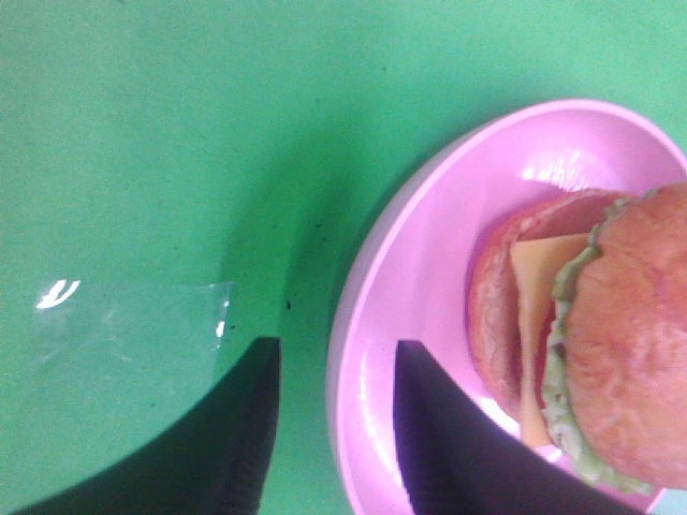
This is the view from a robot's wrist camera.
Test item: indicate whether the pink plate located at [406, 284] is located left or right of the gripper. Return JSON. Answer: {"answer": "right"}
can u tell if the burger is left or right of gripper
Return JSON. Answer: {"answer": "right"}
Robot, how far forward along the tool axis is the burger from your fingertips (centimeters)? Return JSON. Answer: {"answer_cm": 6.0}
